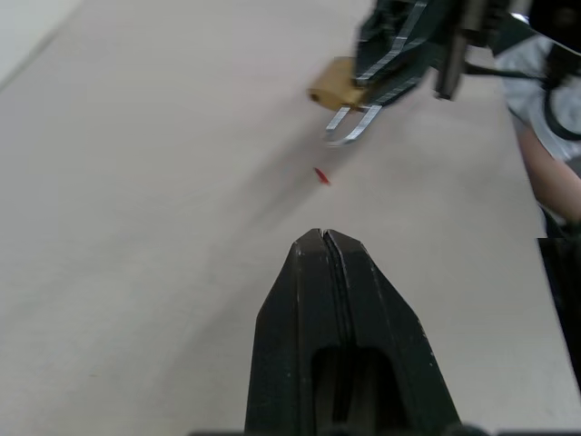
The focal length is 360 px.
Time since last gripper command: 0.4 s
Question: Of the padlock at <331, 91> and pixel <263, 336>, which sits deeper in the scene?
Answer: padlock at <331, 91>

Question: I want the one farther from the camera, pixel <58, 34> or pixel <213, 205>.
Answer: pixel <58, 34>

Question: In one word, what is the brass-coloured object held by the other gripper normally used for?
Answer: Locking

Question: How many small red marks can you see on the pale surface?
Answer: There is one small red mark on the surface.

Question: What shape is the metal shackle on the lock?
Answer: The shackle is U-shaped.

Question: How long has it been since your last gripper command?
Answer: 0.4 seconds

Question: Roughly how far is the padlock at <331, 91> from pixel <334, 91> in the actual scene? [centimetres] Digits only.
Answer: 0.1

